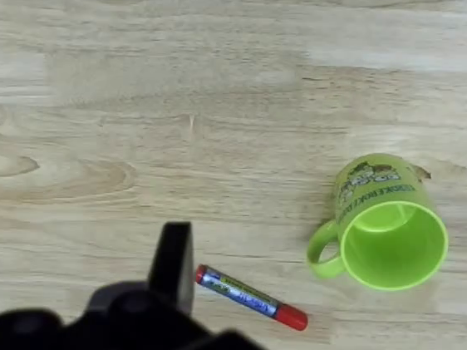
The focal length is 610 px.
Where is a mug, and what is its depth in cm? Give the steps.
Pixel: (388, 229)
Edge pixels: (369, 286), (397, 157)
Span in the image = √((397 − 369)² + (286 − 157)²) = 132 px
Actual span ≈ 11.6 cm
Distance from the camera = focal length × actual span / span in the image = 610 × 11.6 / 132 = 53.6 cm
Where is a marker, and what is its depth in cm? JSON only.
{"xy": [211, 278], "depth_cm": 62.1}
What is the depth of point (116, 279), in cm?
63.9
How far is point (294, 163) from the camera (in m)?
0.571
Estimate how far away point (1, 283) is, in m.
0.652
